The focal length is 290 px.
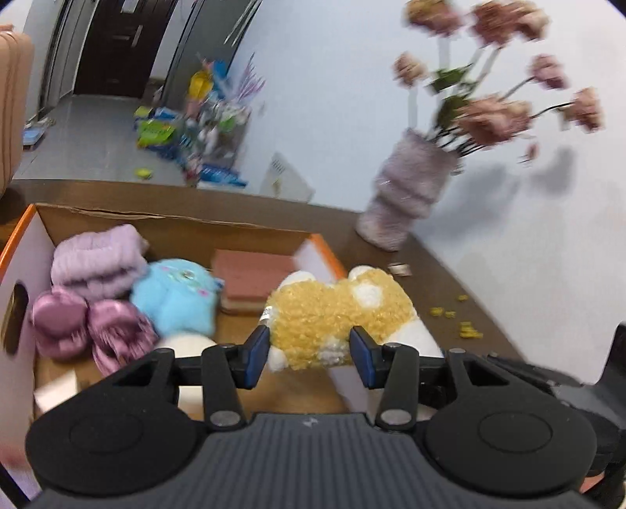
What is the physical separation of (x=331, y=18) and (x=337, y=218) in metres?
1.195

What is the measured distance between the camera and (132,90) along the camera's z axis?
304.3cm

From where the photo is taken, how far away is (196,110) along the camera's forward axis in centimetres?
200.8

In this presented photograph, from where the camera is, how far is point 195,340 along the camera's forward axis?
0.212 m

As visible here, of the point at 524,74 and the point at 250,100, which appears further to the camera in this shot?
the point at 250,100

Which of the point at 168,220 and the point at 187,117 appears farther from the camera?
the point at 187,117

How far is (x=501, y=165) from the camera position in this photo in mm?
553

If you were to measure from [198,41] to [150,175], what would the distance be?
135.1 cm

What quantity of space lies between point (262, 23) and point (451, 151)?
221.9 centimetres

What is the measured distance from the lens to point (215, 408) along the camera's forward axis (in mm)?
62

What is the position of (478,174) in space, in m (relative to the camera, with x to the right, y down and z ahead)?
(0.403, -0.212, 0.605)

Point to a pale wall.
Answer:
(333, 98)

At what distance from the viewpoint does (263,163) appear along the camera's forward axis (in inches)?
59.83

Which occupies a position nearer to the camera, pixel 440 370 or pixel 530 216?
pixel 440 370

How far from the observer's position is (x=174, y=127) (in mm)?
2128

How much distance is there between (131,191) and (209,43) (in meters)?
2.539

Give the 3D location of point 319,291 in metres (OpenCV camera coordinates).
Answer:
(0.003, 0.017, 0.158)

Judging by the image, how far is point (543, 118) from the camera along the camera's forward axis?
444mm
